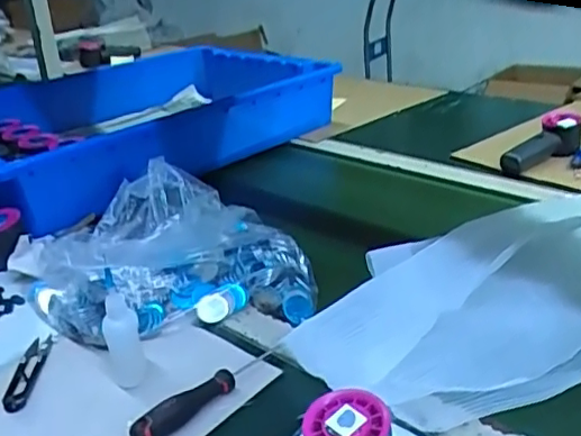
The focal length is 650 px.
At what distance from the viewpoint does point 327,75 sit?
1.123 meters

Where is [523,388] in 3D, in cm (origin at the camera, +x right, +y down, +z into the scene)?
(18.3, 13.4, 50.3)

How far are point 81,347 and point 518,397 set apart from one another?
38.6 cm

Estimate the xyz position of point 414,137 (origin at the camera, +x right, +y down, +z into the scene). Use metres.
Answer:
(0.241, -0.157, 1.251)

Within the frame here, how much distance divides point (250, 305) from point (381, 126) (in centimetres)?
66.1

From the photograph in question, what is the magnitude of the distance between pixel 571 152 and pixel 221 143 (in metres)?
0.527

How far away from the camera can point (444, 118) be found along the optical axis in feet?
4.129

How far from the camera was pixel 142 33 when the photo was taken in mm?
1889

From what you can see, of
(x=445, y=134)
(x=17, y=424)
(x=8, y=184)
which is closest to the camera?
(x=17, y=424)

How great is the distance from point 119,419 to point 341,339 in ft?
0.622

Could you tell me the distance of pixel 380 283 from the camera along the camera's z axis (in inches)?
23.47

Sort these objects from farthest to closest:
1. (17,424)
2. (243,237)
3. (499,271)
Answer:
(243,237), (499,271), (17,424)

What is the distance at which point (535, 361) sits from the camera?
539 millimetres

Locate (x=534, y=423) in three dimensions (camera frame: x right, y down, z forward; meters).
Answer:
(0.181, 0.152, 0.473)

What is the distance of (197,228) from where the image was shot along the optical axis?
2.176 feet

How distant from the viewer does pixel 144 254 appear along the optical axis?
644mm

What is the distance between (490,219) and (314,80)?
20.74 inches

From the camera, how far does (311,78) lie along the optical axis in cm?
109.4

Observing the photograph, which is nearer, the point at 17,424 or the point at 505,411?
the point at 505,411

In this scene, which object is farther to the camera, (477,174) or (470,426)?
(477,174)

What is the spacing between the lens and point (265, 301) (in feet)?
2.099

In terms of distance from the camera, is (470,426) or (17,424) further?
(17,424)

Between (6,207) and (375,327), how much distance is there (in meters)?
0.479
